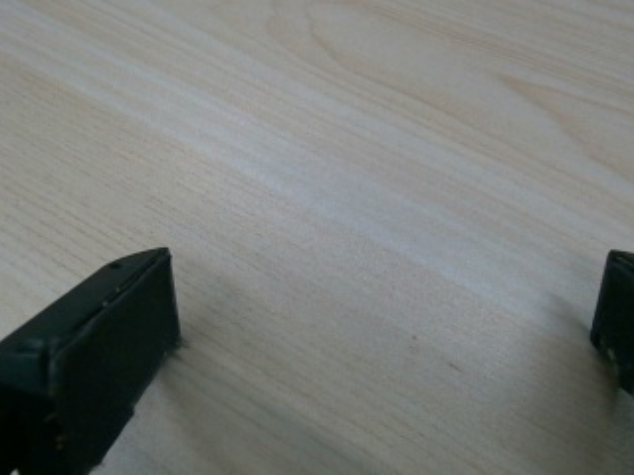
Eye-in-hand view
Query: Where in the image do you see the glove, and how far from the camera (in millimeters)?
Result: I can't spot any glove.
